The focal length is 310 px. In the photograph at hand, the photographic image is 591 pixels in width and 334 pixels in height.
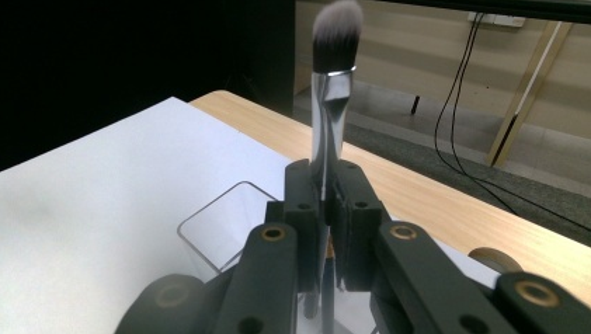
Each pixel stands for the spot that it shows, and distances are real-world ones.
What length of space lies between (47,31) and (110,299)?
2.458 ft

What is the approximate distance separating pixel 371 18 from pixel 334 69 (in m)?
1.420

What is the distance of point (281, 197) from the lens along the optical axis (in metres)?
0.349

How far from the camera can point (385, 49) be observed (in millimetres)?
1348

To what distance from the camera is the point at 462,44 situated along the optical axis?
114.0cm

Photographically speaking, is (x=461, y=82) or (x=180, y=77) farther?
(x=461, y=82)

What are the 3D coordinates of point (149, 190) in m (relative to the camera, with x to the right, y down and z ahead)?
(-0.178, 0.028, 0.371)

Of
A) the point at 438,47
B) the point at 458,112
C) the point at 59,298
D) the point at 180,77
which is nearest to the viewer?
the point at 59,298

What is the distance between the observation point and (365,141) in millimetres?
1548

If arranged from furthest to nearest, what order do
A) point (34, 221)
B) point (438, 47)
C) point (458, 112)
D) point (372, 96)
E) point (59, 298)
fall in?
point (372, 96), point (458, 112), point (438, 47), point (34, 221), point (59, 298)

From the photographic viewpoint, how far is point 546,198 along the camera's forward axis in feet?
3.929

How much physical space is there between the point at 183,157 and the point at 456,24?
1.147 m

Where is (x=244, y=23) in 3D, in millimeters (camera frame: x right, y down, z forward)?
(-180, -514, 1083)

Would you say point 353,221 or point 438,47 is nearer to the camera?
point 353,221

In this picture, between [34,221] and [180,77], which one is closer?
[34,221]

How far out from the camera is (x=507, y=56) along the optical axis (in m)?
1.080

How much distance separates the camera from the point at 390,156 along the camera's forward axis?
4.745 ft

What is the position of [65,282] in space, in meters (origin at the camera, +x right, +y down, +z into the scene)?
(-0.213, 0.107, 0.280)

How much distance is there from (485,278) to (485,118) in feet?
5.346

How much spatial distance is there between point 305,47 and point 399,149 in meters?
0.723

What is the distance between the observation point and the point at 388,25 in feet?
4.208

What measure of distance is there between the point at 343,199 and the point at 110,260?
30.0 cm

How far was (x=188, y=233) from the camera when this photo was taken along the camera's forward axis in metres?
0.201
